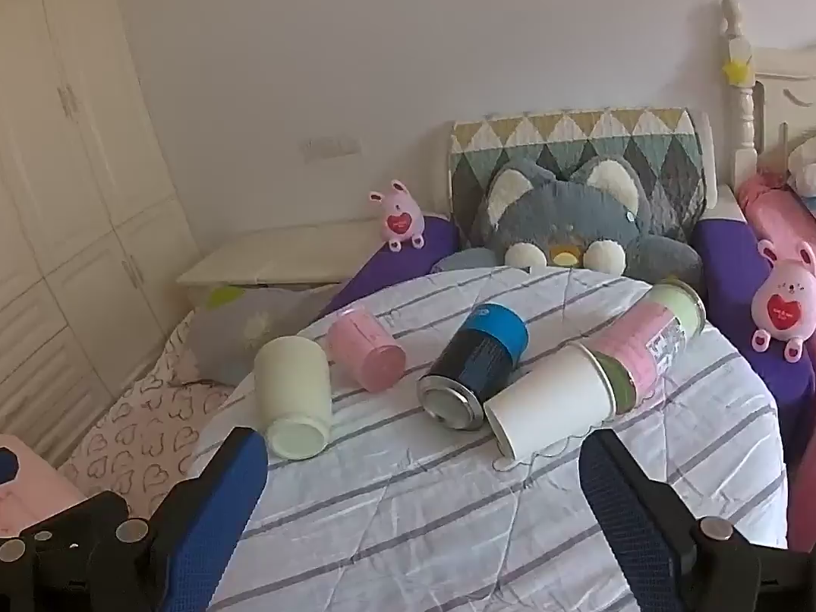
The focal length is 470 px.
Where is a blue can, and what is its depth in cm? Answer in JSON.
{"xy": [478, 359], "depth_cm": 39.3}
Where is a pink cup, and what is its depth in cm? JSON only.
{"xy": [364, 348], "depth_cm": 44.9}
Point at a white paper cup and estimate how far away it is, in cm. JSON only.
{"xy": [563, 396], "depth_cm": 33.6}
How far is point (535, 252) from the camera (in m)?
1.008
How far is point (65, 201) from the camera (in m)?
1.436
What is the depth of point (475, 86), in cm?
123.6
